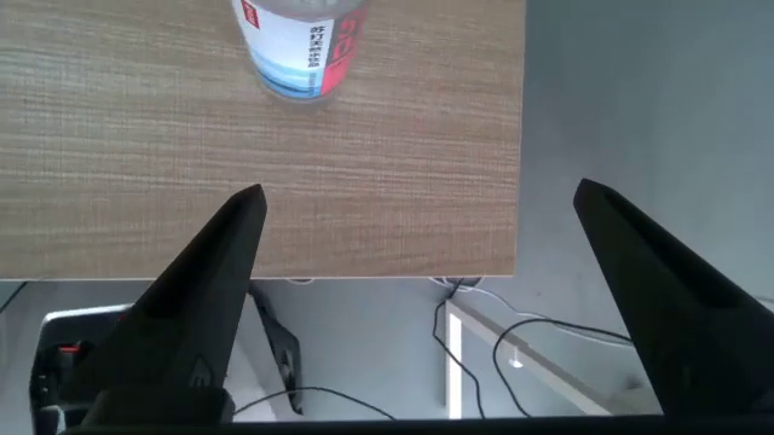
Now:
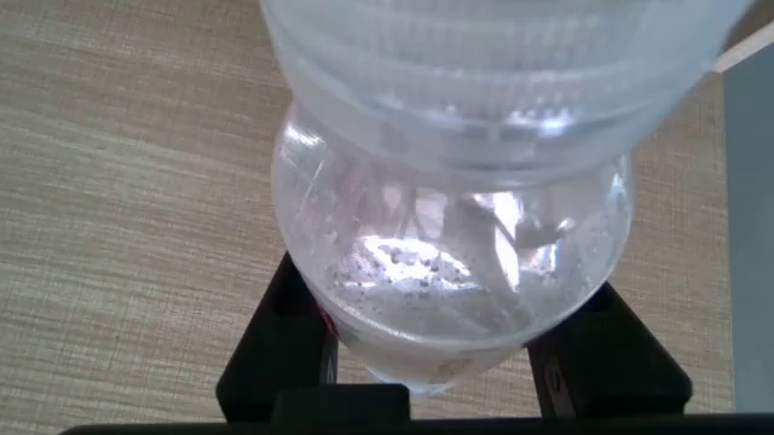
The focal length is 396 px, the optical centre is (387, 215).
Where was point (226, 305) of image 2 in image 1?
[114, 70]
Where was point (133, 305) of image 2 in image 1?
[31, 75]
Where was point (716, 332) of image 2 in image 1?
[514, 69]
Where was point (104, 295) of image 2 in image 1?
[1, 68]
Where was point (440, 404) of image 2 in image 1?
[302, 133]
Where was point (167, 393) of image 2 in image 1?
[82, 141]
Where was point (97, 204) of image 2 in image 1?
out of view
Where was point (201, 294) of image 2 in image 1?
[89, 63]
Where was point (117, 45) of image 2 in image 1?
out of view
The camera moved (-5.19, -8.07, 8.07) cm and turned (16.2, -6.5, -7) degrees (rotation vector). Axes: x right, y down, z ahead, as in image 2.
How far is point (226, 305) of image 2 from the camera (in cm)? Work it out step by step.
In image 1: (114, 70)
Lens distortion: small
With the camera's turn undone = (114, 70) rotated by (-16.2, 6.5, 7) degrees = (201, 168)
Shift in y = 168 - 305 = -137 px
Pixels from centre = 168 - 215 = -47 px
Depth = (focal length * move down - pixels from centre * move ahead) / shift = (396 * (-8.07) - (-47) * 8.07) / (-137) = (-3195.72 - (-379.29)) / (-137) = -2816.43 / (-137) = 20.6 cm
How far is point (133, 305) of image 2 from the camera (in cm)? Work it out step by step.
In image 1: (31, 75)
Lens distortion: small
With the camera's turn undone = (31, 75) rotated by (-16.2, 6.5, 7) degrees = (134, 165)
Shift in y = 165 - 305 = -140 px
Pixels from centre = 165 - 215 = -50 px
Depth = (focal length * move down - pixels from centre * move ahead) / shift = (396 * (-8.07) - (-50) * 8.07) / (-140) = (-3195.72 - (-403.5)) / (-140) = -2792.22 / (-140) = 19.9 cm
